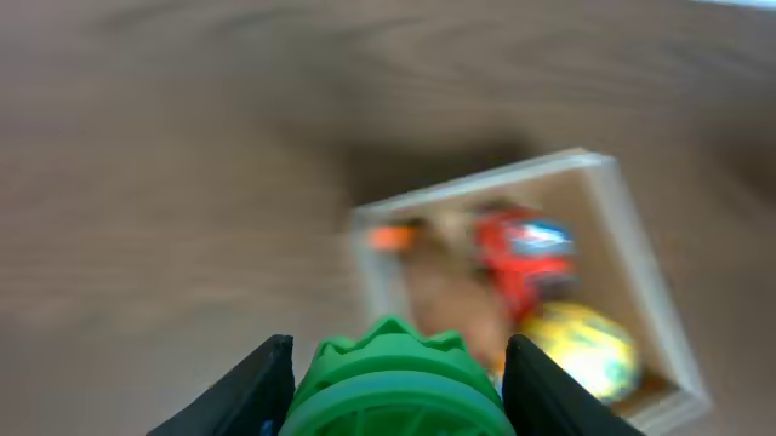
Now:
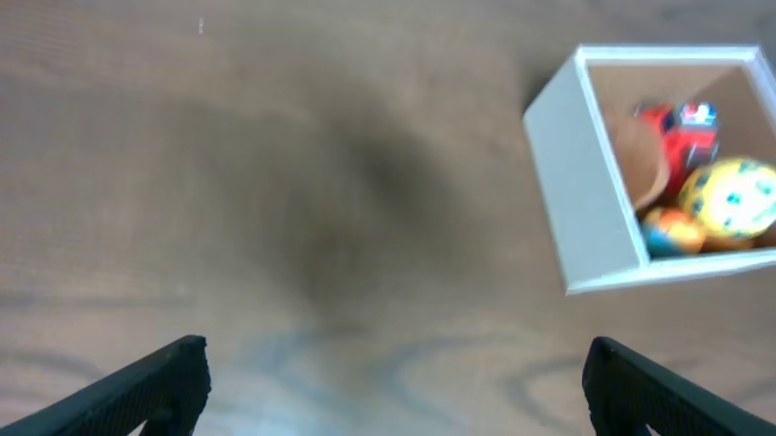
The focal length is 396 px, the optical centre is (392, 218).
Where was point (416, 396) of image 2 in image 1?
out of view
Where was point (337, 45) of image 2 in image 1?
[91, 188]
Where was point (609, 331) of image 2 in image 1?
out of view
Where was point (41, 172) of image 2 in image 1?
out of view
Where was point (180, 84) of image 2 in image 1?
out of view
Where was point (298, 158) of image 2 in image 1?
[48, 376]
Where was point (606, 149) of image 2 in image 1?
hidden
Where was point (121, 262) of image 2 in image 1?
out of view
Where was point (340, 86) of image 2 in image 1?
[100, 252]
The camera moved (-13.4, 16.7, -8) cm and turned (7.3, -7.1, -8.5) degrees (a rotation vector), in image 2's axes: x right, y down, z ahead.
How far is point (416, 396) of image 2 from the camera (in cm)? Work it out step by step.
In image 1: out of view, so can't triangulate
Estimated depth ≈ 31.4 cm
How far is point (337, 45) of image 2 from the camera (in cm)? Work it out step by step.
In image 1: (91, 188)
Lens distortion: small
Without the rotation = (91, 188) rotated by (-7.3, 7.1, 8.5) degrees = (167, 202)
Disparity in x = 167 - 337 = -170 px
Pixels from centre = 167 - 392 = -225 px
Depth = (focal length * move right - pixels from centre * move ahead) / disparity = (396 * (-13.4) - (-225) * (-8)) / (-170) = (-5306.4 - 1800) / (-170) = -7106.4 / (-170) = 41.8 cm
